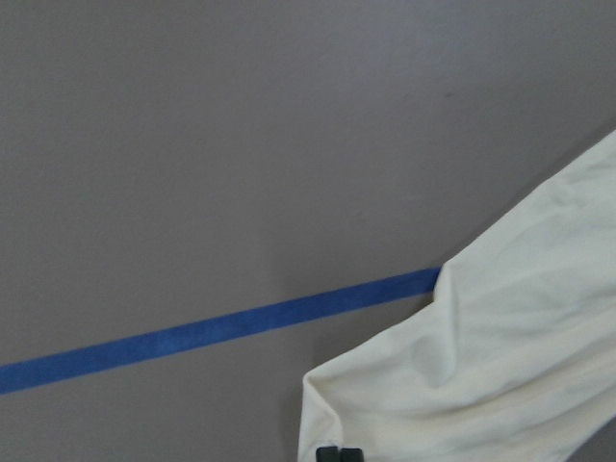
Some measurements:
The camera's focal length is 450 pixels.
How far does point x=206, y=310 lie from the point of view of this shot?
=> Looks like 17.8 centimetres.
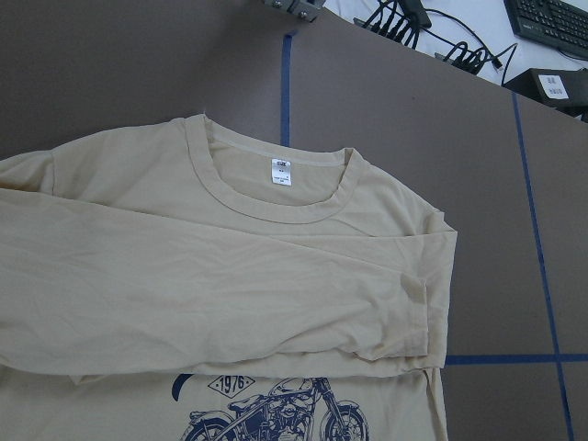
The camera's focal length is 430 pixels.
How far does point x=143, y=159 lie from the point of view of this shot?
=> Looks like 36.0 centimetres.
